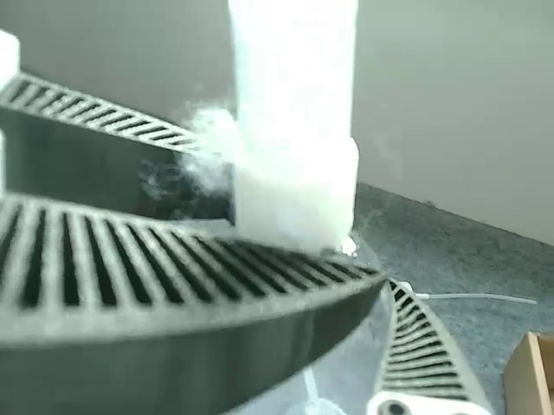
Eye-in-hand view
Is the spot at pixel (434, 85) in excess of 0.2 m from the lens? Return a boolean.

true

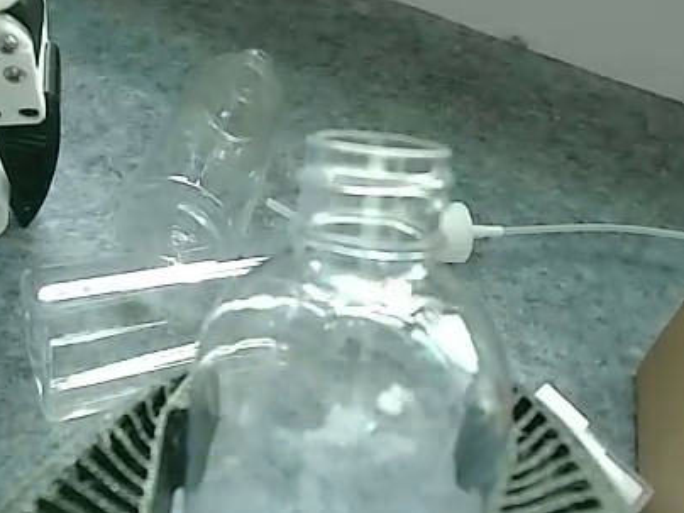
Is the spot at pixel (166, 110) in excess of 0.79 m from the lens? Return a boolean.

false

